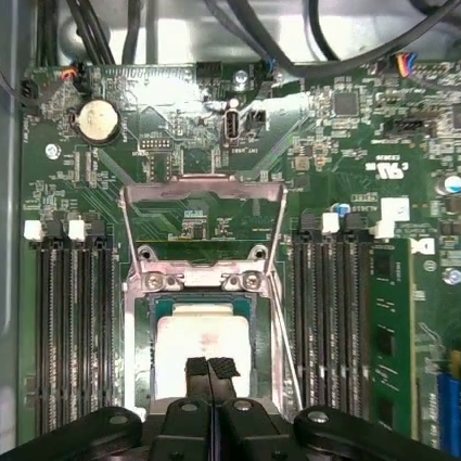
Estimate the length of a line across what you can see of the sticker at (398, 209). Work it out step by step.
Real size ≈ 1.4 cm
Opposite edges: (381, 209), (409, 209)
Apparent size = 409 − 381 = 28 px
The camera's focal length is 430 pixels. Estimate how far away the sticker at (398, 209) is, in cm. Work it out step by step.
Distance = focal length × real size / apparent size = 430 × 1.4 / 28 = 21.5 cm
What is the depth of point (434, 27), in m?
0.226
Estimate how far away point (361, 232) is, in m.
0.201
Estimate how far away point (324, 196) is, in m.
0.211
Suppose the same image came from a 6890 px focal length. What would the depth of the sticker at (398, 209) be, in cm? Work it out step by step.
Distance = focal length × real size / apparent size = 6890 × 1.4 / 28 = 344.5 cm
